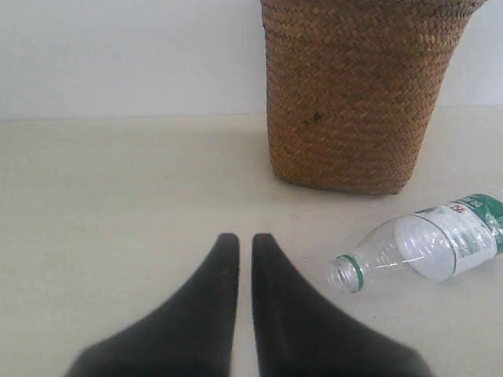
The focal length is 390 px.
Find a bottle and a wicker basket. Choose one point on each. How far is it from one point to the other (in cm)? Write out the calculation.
Bottle: at (438, 243), depth ≈ 34.8 cm
Wicker basket: at (357, 67), depth ≈ 37.2 cm
Difference across the image ≈ 17.6 cm
Depth difference = 37.2 - 34.8 = 2.4 cm
Distance = √(difference across the image² + depth difference²) = √(17.6² + 2.4²) = 17.8 cm
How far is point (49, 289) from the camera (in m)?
0.346
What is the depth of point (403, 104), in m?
0.395
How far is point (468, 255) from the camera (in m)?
0.346
